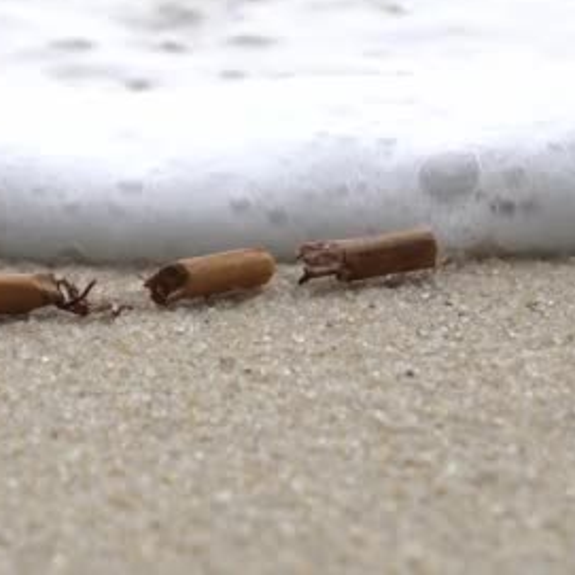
How long is the cigarette butt at (370, 255), measured along its longest visible side? Answer: It measures roughly 2.7 cm.
What gripper opening do I need for the cigarette butt at (370, 255)? Answer: I'd say 0.8 cm.
Work out how far the cigarette butt at (370, 255) is from the camera's viewpoint. Answer: That's 50.8 cm.
